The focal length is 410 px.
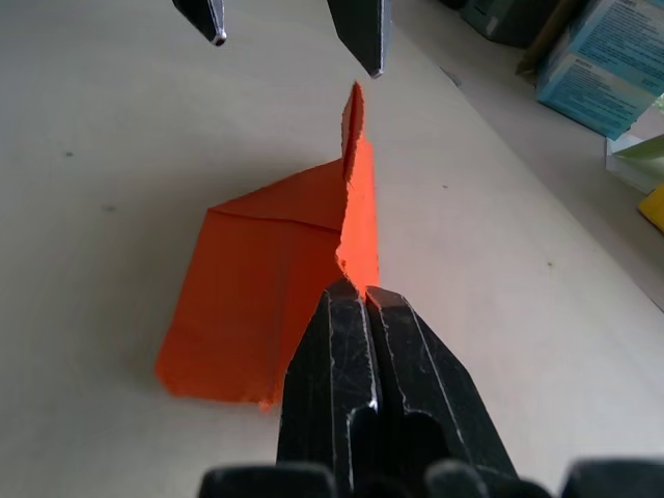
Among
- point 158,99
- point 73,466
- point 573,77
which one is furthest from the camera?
point 573,77

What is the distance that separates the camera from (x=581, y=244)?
0.836ft

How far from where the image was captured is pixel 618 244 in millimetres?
271

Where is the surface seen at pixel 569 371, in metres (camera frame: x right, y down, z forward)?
(0.105, 0.056, 0.180)

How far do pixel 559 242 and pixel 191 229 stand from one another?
8.41 inches

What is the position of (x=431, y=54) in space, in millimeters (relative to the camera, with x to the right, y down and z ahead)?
(96, -188, 397)

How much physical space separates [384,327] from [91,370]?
9.5cm

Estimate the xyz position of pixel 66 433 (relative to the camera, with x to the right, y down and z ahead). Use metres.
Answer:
(-0.071, 0.050, 0.107)

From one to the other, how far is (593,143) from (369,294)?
1.323 feet

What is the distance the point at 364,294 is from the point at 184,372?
6.8cm

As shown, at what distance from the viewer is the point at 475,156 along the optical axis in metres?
0.29

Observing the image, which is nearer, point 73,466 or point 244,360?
point 73,466

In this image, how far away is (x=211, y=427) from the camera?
118 mm

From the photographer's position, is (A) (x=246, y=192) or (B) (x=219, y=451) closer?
(B) (x=219, y=451)

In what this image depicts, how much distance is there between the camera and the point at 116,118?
0.20 m

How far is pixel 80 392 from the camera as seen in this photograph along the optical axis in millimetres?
114

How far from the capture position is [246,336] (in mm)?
134

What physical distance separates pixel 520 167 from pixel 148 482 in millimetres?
293

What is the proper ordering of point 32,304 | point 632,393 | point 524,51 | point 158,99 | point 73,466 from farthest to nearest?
1. point 524,51
2. point 158,99
3. point 632,393
4. point 32,304
5. point 73,466

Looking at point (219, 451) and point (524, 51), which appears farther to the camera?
point (524, 51)

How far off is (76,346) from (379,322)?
100 mm

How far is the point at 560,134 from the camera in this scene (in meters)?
0.37

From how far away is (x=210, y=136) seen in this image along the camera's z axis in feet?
0.69
